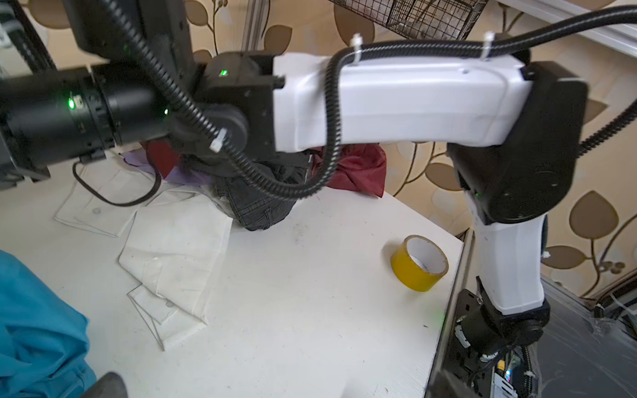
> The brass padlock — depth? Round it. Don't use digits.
not in the image
